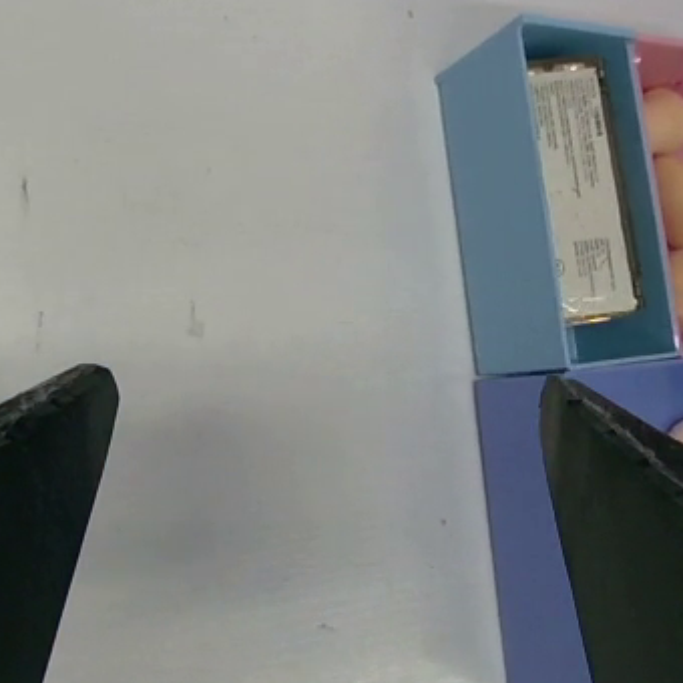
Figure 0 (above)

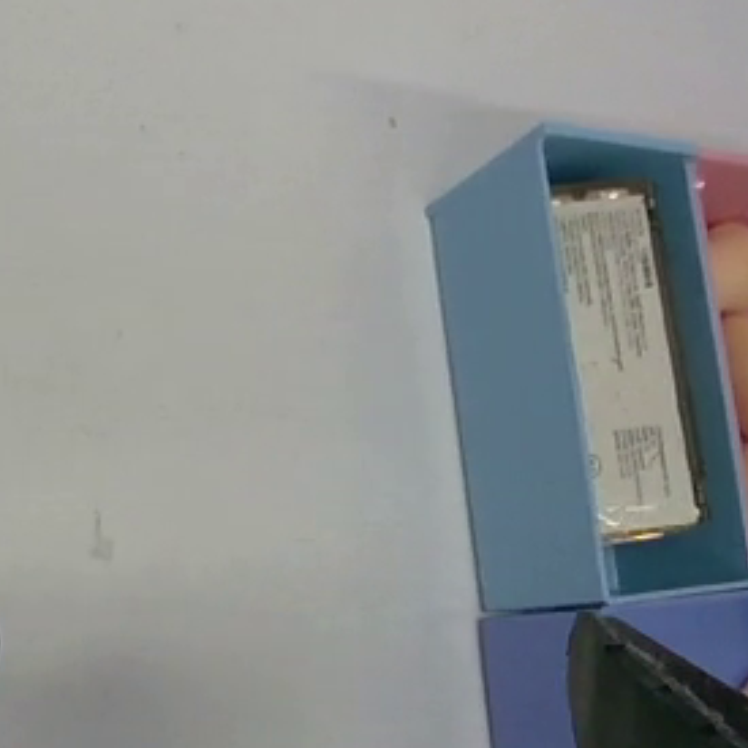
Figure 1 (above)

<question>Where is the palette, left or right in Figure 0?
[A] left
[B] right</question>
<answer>[B]</answer>
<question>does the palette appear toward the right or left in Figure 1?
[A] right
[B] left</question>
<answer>[A]</answer>
